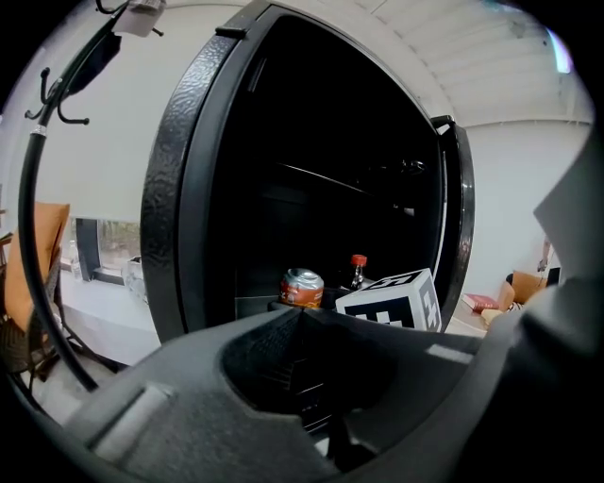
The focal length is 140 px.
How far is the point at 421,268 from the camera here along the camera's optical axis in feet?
0.747

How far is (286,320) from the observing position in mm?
83

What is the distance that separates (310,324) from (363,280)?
21.2 cm

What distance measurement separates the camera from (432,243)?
0.211 metres

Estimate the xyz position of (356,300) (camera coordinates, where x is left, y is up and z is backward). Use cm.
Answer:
(-4.3, -4.9, -10.4)

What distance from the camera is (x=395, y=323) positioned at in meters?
0.085

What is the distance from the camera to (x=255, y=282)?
0.393m

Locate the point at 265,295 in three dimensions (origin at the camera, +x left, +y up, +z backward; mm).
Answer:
(102, -162, -384)

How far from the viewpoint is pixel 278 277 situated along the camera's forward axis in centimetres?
41.6

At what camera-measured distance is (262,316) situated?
0.085 metres

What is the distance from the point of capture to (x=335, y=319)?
81mm

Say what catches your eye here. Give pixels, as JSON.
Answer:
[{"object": "open black fridge", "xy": [175, 207]}]
